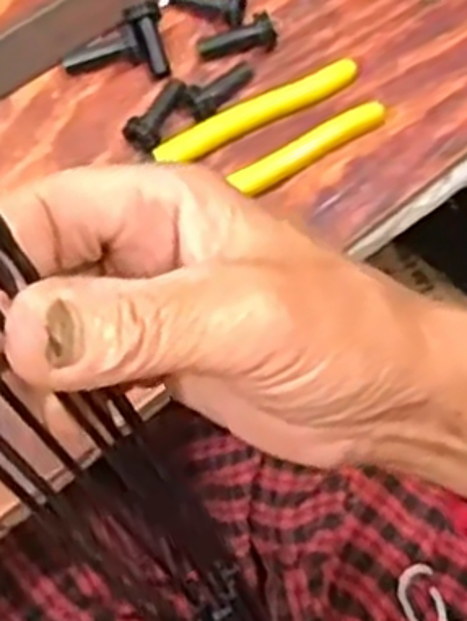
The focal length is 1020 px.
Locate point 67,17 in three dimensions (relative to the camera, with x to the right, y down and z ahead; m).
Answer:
(-0.081, -0.142, 0.484)

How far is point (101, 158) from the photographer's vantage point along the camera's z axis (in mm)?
478

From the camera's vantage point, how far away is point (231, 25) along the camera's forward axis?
0.486 m

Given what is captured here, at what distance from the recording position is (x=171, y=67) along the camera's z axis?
0.491 m

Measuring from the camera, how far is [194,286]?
0.237m

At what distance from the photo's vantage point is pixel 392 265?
1259 mm

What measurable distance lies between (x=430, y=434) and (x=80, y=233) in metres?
0.114

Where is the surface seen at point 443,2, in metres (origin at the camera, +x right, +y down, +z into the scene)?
(0.106, -0.155, 0.499)

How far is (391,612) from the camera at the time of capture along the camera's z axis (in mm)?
562

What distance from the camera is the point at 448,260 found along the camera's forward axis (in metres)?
1.204

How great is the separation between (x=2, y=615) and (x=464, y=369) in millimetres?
405

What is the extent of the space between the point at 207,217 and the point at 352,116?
9.27 inches

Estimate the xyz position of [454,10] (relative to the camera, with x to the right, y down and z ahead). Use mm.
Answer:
(111, -151, 499)

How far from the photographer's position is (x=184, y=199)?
25.9cm

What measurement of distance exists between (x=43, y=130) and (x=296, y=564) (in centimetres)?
30.0

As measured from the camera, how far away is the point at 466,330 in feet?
0.921
